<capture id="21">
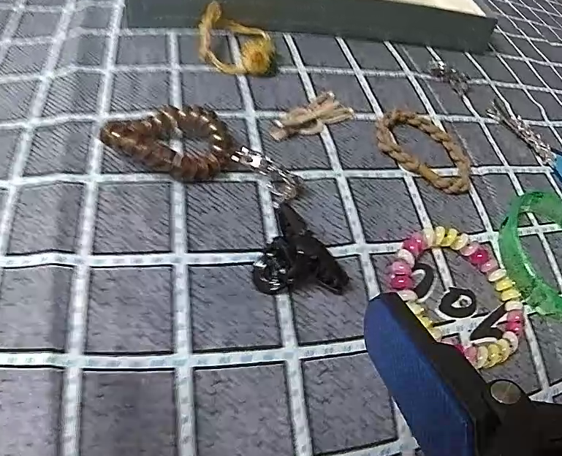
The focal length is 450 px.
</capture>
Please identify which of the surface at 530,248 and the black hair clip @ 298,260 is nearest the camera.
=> the black hair clip @ 298,260
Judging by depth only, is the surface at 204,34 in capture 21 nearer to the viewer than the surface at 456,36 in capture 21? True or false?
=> true
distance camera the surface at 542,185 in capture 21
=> 25 centimeters
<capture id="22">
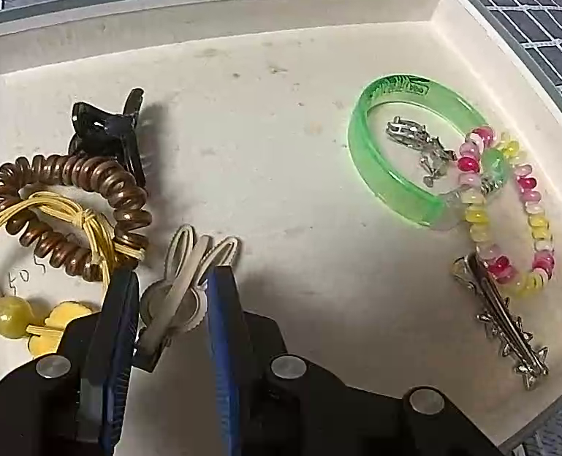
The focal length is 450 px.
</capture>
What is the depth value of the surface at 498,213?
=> 19 centimeters
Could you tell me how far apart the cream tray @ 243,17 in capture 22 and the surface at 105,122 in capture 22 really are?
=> 10 centimeters
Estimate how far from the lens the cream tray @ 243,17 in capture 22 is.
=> 20 centimeters
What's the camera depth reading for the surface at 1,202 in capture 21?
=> 17 centimeters
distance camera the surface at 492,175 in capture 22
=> 17 centimeters
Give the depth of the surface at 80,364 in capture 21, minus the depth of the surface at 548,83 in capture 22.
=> -6 centimeters
